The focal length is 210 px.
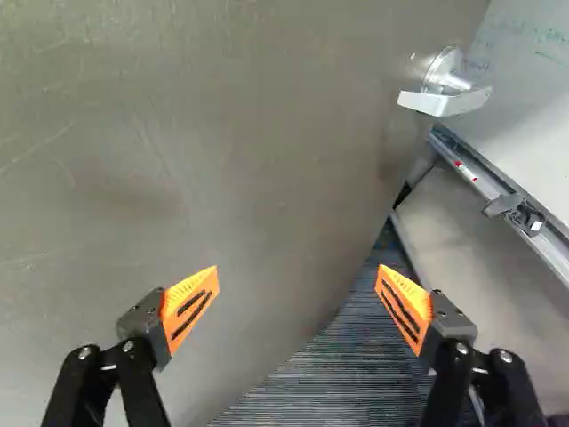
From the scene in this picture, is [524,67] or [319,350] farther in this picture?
[319,350]

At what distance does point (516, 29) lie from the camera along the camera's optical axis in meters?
0.65

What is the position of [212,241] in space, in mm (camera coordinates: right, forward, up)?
(-90, 239, -22)

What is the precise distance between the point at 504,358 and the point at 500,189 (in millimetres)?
864

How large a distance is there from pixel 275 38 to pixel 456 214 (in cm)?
125.6

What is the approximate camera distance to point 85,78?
111mm

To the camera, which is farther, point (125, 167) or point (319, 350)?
point (319, 350)

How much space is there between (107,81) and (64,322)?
0.21 metres

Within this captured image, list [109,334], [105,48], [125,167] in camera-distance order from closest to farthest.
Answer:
[105,48] < [125,167] < [109,334]

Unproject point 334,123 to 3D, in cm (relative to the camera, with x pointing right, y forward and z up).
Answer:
(4.8, 24.0, 11.2)

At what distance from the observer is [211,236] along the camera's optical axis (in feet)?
0.77

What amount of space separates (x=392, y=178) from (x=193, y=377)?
1.918ft

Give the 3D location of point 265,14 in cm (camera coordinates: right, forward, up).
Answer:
(-1.8, 14.1, 14.0)

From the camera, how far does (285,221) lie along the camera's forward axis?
0.979 feet

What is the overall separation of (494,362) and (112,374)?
18.4 cm

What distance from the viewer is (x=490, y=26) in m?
0.73

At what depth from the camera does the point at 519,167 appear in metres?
0.67

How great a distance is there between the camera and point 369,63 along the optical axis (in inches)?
8.52

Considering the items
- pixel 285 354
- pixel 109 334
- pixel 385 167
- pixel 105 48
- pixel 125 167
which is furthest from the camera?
pixel 285 354

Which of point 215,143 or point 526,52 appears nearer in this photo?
point 215,143

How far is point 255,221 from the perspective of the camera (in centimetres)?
26.1

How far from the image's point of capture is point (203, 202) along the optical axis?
0.659ft

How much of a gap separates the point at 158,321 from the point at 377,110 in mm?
309
